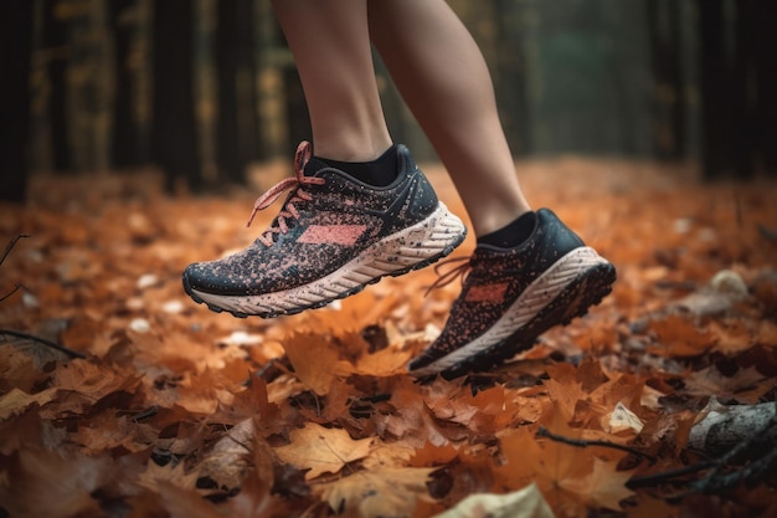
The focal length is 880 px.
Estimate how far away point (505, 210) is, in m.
0.936
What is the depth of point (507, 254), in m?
0.917
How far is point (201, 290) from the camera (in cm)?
84.8
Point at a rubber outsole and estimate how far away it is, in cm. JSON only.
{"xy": [541, 321], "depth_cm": 91.8}
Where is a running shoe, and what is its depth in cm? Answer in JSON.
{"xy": [329, 241], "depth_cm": 86.5}
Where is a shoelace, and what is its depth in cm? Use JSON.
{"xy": [283, 188], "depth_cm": 88.8}
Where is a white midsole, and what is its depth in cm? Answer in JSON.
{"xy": [356, 268], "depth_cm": 86.7}
